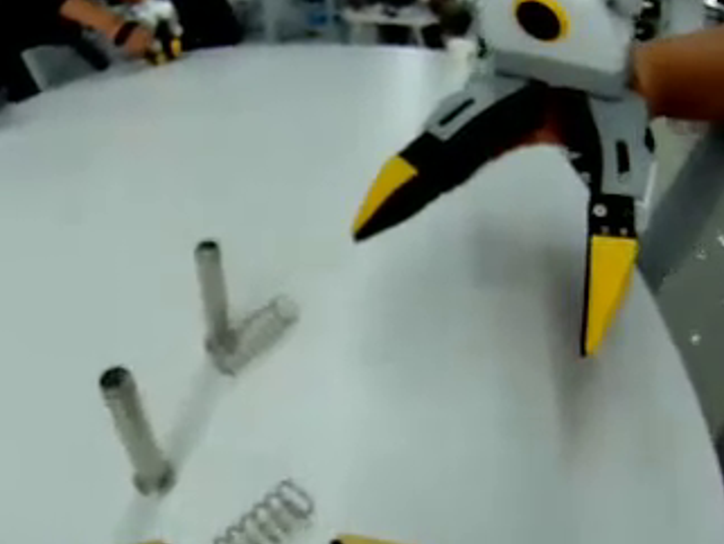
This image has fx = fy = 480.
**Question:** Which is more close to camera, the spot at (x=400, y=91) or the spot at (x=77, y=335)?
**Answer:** the spot at (x=77, y=335)

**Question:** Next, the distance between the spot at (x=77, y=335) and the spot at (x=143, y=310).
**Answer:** about 4.1 cm

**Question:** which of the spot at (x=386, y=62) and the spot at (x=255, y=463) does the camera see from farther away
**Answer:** the spot at (x=386, y=62)

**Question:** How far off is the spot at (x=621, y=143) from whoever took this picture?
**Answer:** about 19.7 cm

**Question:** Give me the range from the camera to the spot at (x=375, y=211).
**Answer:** about 23.7 cm

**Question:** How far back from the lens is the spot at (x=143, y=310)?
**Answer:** about 25.1 cm

